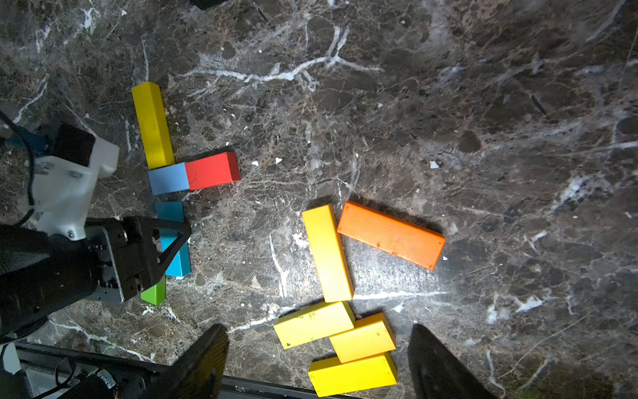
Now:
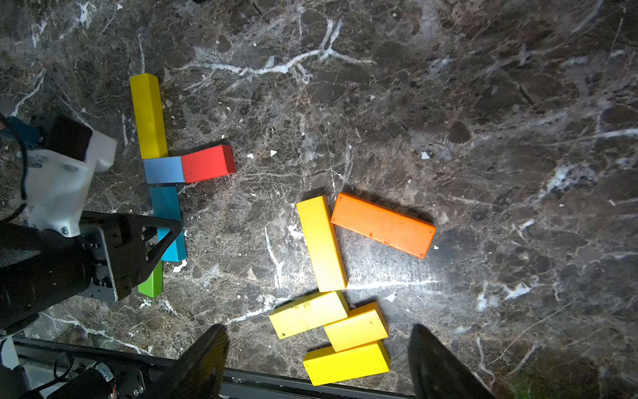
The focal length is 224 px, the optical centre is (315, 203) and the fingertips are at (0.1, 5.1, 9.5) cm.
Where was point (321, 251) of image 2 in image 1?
[327, 260]
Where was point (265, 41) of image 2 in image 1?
[270, 48]
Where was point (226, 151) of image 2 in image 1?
[231, 158]
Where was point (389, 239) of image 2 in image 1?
[397, 250]
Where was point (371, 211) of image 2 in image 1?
[378, 220]
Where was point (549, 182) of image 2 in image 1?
[562, 193]
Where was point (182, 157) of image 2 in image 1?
[186, 163]
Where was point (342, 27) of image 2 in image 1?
[349, 34]
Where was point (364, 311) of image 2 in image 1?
[371, 322]
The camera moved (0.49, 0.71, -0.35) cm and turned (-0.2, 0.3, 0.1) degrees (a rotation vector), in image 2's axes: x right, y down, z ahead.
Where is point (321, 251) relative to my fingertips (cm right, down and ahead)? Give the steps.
Match in image 1: (327, 260)
Lens distortion: small
Without the rotation = (327, 260) rotated by (0.2, -0.3, -0.1) degrees = (326, 259)
Parallax in y = 259 - 251 = 8 px, too small to triangulate
Estimated depth ~ 22.2 cm
Right of the camera ~ 0.6 cm
Down from the camera ~ 4.4 cm
From the fingertips = (right, down, depth) - fingertips = (0.6, 4.4, 22.2) - (0.1, 5.1, 9.5) = (0.5, -0.7, 12.7) cm
Would the fingertips close on that exact spot? no
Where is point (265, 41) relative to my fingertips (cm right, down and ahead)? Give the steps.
Match in image 1: (270, 48)
Lens distortion: small
Without the rotation = (270, 48) rotated by (0.2, -0.3, -0.1) degrees = (268, 47)
Parallax in y = 47 - 41 = 6 px, too small to triangulate
Estimated depth ~ 22.1 cm
Right of the camera ~ -5.0 cm
Down from the camera ~ -14.9 cm
From the fingertips = (right, down, depth) - fingertips = (-5.0, -14.9, 22.1) - (0.1, 5.1, 9.5) = (-5.1, -20.0, 12.6) cm
Would the fingertips close on that exact spot? no
